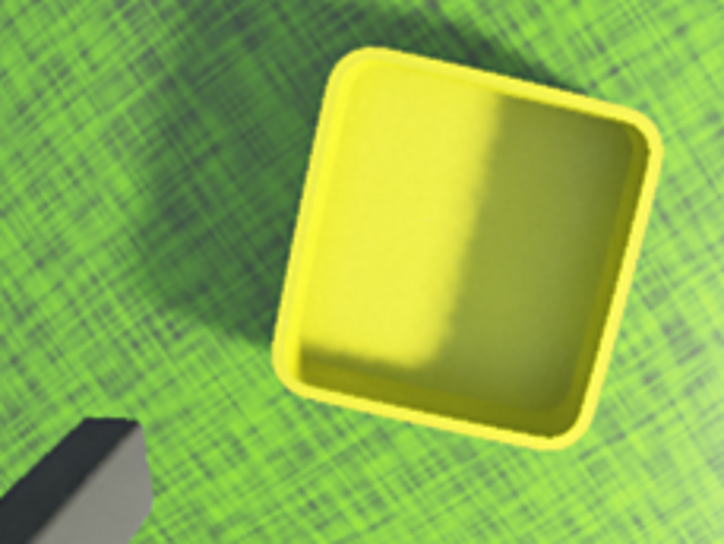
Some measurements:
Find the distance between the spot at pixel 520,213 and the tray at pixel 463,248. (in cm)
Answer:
It comes to 3.1 cm.
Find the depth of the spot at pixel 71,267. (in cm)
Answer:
Close to 41.3 cm.
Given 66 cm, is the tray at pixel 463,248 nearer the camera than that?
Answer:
Yep.
